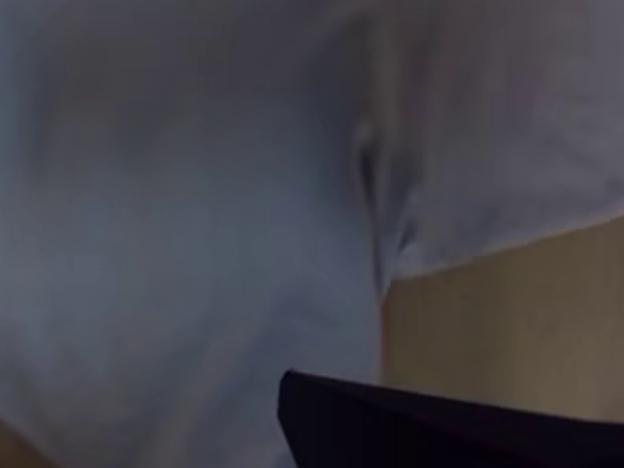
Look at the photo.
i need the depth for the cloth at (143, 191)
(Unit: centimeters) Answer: 16.9 cm
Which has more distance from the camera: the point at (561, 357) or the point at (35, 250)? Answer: the point at (561, 357)
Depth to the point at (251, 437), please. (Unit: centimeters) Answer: 20.5 cm
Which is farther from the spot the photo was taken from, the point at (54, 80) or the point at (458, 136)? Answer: the point at (458, 136)
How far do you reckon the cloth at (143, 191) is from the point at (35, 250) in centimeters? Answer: 3.6 cm
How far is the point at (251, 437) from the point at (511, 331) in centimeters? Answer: 14.5 cm
